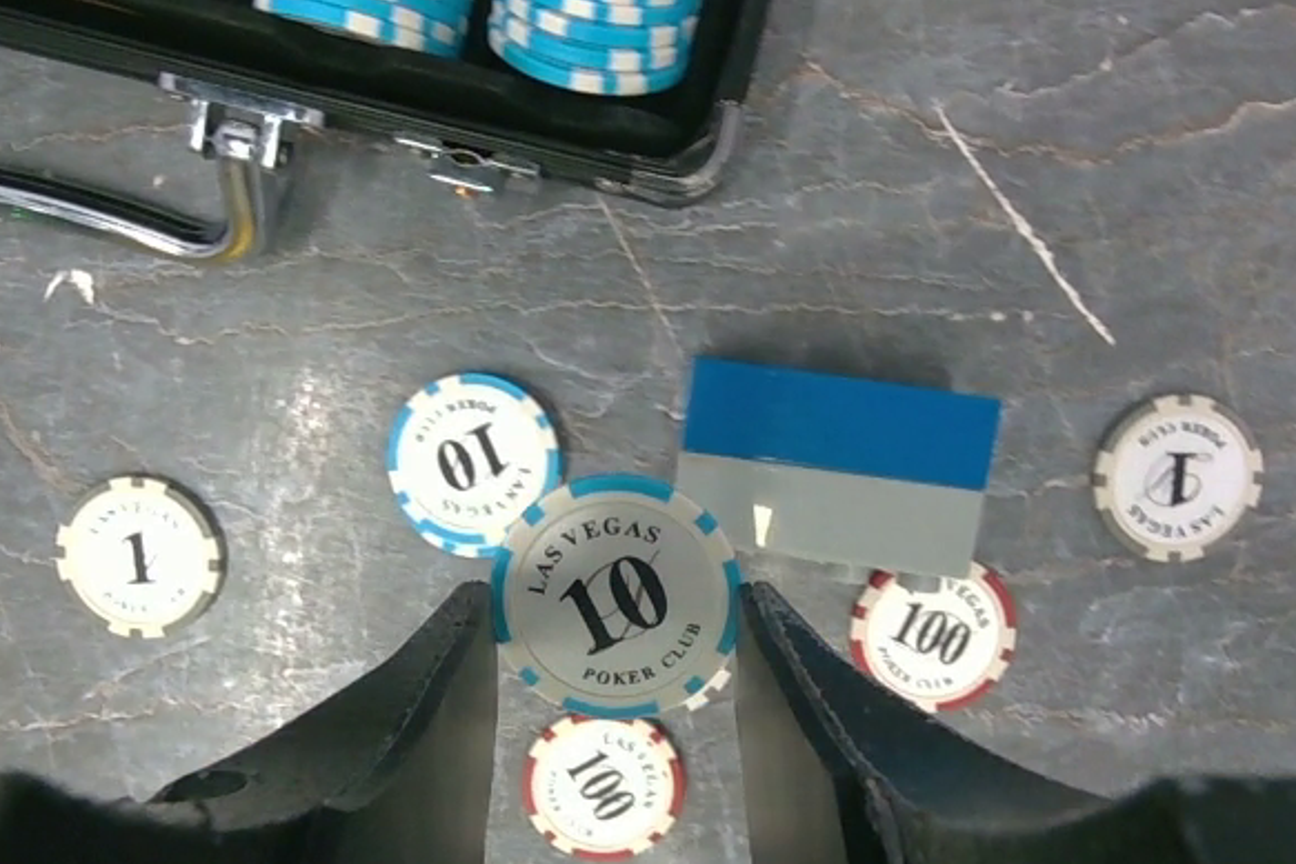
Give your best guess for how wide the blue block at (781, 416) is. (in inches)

0.7 in

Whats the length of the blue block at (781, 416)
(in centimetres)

6.3 cm

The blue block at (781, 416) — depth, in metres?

0.196 m

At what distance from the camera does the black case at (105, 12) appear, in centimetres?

18.2 cm

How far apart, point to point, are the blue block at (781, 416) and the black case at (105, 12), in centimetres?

15.2 cm

